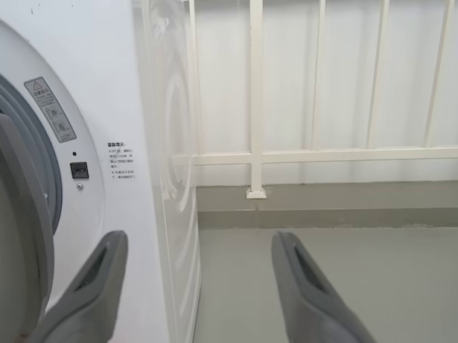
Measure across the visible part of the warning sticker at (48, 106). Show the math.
True size ≈ 8.2 cm
Edge pixels: (32, 79), (69, 140)
Size in pixels = √((69 − 32)² + (140 − 79)²) = 71 px
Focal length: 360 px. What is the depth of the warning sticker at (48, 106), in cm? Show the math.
Depth = focal length × true size ÷ size in pixels = 360 × 8.2 ÷ 71 = 41.6 cm
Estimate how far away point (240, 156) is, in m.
1.189
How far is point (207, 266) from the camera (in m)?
1.001
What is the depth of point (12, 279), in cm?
37.3
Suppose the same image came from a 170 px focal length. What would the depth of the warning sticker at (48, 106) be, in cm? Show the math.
Depth = focal length × true size ÷ size in pixels = 170 × 8.2 ÷ 71 = 19.6 cm
